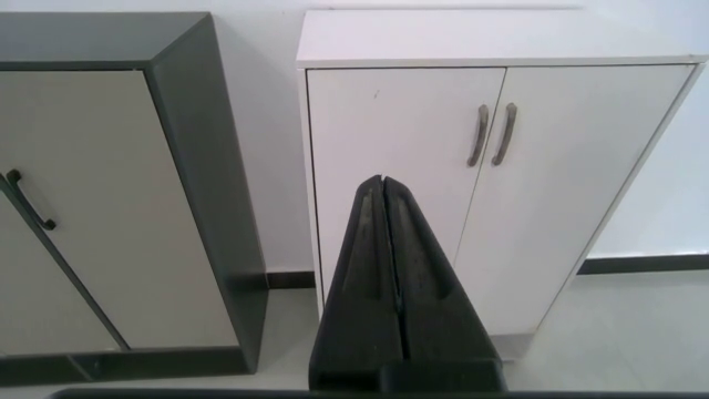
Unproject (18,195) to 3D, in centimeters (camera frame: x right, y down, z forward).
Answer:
(-49.3, -1.2, 53.0)

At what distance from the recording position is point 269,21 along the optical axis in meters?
0.661

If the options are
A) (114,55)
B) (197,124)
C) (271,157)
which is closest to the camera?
(114,55)

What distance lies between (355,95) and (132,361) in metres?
0.855

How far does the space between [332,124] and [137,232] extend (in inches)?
14.80

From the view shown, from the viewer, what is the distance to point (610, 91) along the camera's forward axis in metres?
0.484

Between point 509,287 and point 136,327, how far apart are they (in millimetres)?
783

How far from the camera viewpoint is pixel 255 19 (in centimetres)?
65.7

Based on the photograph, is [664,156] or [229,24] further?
[664,156]

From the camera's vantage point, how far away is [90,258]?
2.057ft

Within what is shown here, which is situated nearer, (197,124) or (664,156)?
(197,124)

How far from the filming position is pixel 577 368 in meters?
0.962

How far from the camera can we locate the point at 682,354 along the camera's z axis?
102.0 centimetres

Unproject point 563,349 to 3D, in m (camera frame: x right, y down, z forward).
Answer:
(0.581, 0.404, 0.997)

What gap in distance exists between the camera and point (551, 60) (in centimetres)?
45.3

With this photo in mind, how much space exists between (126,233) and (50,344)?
419 millimetres

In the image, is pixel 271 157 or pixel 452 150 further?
pixel 271 157

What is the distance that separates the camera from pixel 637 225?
1122 mm

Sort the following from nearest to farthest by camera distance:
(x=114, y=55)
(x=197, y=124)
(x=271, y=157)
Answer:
(x=114, y=55), (x=197, y=124), (x=271, y=157)

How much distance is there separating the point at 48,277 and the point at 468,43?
802mm

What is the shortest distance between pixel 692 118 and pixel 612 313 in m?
0.582

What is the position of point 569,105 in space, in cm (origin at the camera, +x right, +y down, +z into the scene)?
(29.6, -13.4, 49.4)

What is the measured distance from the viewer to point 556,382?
92.9 centimetres
